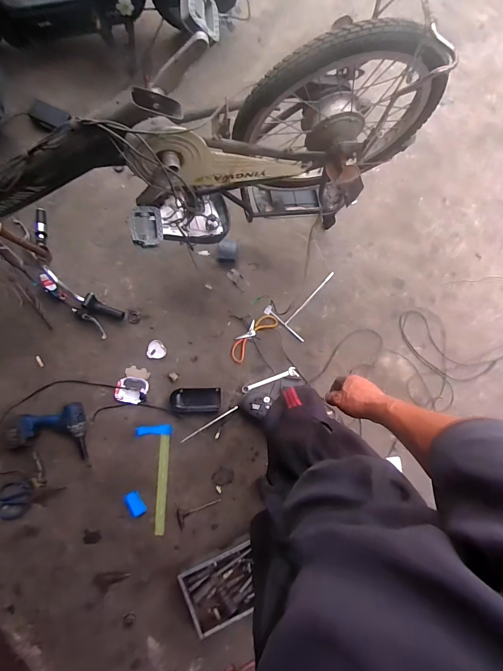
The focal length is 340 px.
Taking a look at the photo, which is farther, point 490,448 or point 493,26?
point 493,26

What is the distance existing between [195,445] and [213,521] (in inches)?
11.05

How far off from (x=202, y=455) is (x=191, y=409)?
178mm

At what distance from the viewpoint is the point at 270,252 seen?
1.426 m

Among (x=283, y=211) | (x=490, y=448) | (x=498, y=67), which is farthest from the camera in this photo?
(x=498, y=67)

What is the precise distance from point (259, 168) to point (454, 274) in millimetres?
1007

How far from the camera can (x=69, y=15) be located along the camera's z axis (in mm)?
1304

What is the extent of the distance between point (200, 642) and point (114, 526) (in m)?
0.489

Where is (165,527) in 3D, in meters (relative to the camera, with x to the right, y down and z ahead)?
(-0.312, 0.701, 1.234)

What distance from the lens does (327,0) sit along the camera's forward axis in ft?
5.180

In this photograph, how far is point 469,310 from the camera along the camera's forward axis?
136.6cm

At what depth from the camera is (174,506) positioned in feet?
4.088

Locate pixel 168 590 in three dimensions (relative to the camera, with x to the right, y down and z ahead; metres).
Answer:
(-0.291, 0.898, 1.191)

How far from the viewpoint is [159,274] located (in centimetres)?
143.8

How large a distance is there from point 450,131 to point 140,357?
1673mm

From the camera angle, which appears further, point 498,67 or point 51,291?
point 498,67

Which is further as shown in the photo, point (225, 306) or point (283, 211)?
point (225, 306)

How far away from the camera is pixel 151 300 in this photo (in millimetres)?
1425

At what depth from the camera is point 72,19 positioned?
1315 mm

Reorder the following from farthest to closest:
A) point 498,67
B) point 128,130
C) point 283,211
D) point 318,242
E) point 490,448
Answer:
point 498,67, point 318,242, point 283,211, point 128,130, point 490,448

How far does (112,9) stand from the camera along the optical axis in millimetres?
1284

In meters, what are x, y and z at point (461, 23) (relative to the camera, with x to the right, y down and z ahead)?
(1.117, -1.655, 1.794)

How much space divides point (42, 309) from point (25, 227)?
0.387 m
